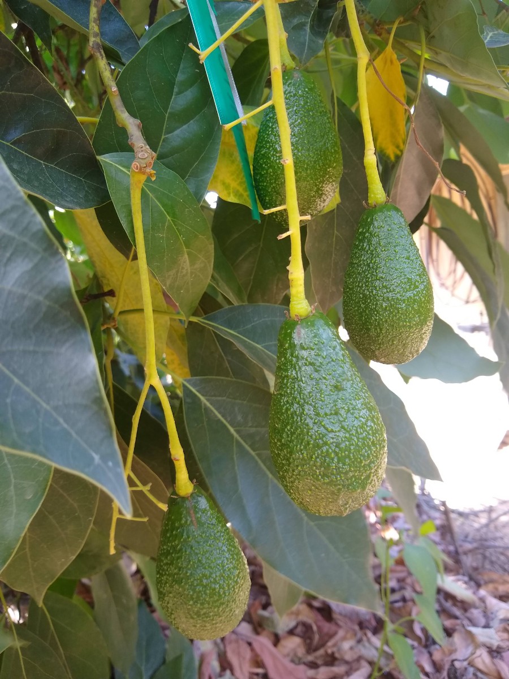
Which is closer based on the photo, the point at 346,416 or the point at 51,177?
the point at 346,416

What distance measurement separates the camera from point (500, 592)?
5.70ft

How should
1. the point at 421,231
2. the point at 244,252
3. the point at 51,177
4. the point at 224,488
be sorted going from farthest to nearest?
1. the point at 421,231
2. the point at 244,252
3. the point at 224,488
4. the point at 51,177

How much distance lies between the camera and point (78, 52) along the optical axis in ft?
3.14

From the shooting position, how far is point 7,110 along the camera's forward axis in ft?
1.40

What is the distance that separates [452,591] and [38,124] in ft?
5.96

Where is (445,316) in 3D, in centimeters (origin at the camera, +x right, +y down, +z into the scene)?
(110, -13, 296)

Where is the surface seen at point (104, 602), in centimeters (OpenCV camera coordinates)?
(-28, 49, 96)

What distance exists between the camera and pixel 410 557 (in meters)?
1.42

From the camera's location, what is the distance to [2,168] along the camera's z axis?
236mm

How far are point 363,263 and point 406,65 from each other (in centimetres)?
57

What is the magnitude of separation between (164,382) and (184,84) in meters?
1.04

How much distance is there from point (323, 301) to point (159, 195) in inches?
9.6

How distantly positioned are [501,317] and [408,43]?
46 centimetres

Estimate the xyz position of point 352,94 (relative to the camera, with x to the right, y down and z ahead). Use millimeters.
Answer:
(189, -476, 1002)

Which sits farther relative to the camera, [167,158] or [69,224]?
[69,224]

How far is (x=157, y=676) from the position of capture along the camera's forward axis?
1.01m

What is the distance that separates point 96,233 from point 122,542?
41 cm

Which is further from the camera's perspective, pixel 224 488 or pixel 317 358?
pixel 224 488

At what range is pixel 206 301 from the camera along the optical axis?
2.46 ft

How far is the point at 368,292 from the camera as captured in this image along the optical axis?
448mm

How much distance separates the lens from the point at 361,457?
14.3 inches

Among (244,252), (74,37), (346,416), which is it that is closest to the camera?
(346,416)
